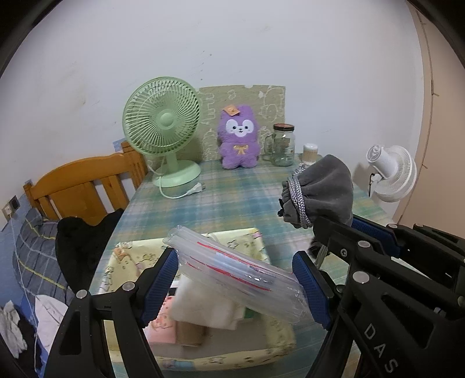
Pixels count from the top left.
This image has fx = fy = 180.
Q1. Can the hand, opened 82 mm, get around the purple plush toy?
(A) No (B) Yes
A1. A

Q2. Work out whether the green fan or the purple plush toy is the more distant one.
(A) the green fan (B) the purple plush toy
A2. B

